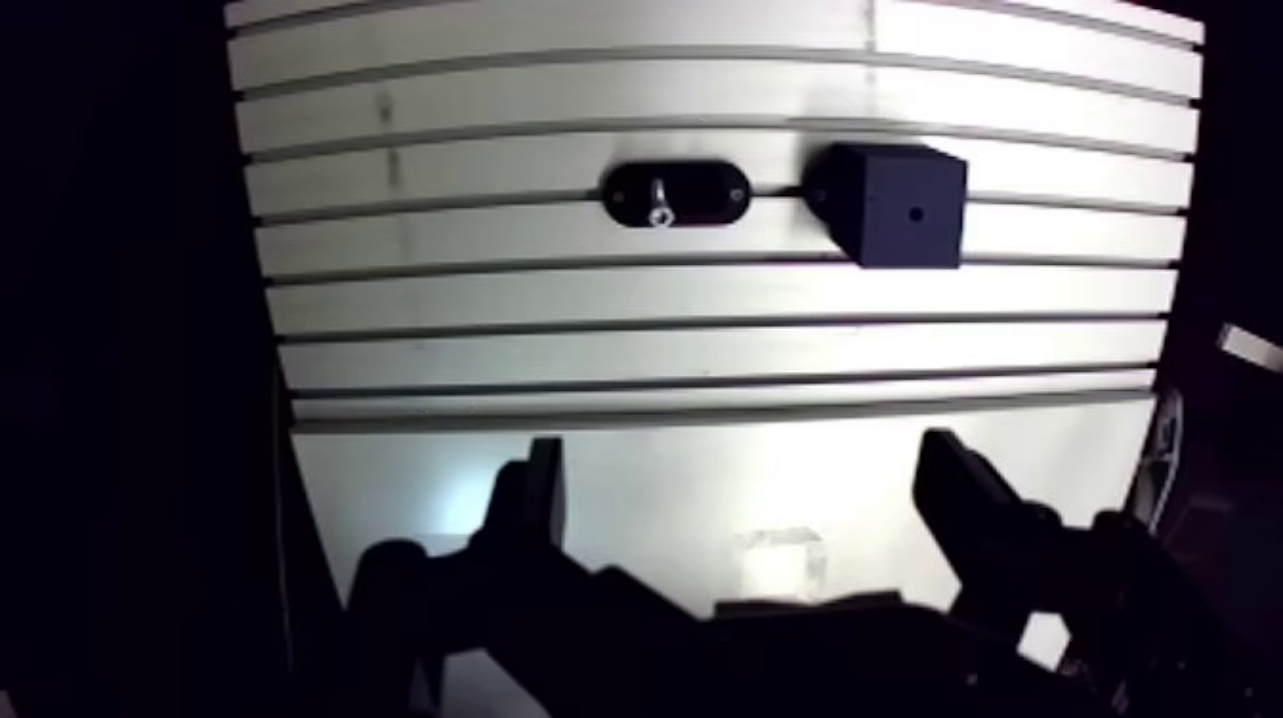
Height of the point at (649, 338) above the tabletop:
0.0 in.
